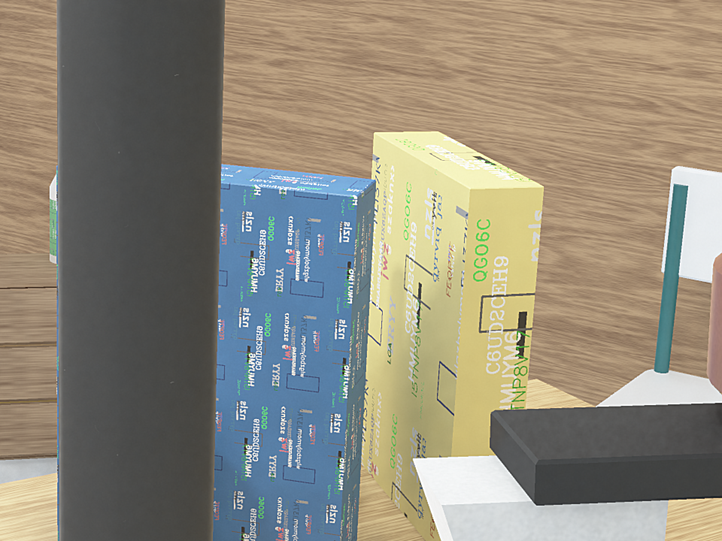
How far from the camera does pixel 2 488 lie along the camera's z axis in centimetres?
122.1

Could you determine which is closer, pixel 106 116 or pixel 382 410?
pixel 106 116

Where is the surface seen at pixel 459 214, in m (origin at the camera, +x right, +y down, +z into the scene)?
(0.068, -0.039, 1.077)

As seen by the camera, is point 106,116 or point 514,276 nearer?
point 106,116

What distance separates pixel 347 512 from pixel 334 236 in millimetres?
196

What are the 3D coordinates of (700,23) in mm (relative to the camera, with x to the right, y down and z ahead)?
(652, -475, 2997)

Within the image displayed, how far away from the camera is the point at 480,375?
1.100m

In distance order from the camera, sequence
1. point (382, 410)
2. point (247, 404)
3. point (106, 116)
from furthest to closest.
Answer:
point (382, 410), point (247, 404), point (106, 116)

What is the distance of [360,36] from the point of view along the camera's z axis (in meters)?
3.392

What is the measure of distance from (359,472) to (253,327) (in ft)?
0.451

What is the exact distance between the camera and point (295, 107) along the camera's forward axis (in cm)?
351.9

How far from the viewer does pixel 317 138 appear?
3.504m

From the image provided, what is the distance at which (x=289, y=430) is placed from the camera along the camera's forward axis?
1028mm

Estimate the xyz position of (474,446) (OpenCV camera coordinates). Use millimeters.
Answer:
(81, 126, 1115)

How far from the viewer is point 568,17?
3135 millimetres

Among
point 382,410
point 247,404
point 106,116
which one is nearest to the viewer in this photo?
point 106,116

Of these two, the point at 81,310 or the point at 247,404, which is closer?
the point at 81,310

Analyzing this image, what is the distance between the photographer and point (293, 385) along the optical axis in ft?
3.344

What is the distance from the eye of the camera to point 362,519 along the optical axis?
119.8 centimetres

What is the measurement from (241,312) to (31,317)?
77.40 inches

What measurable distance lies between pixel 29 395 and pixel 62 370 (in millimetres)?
2386

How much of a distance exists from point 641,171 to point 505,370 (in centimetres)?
208.5

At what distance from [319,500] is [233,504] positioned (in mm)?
61
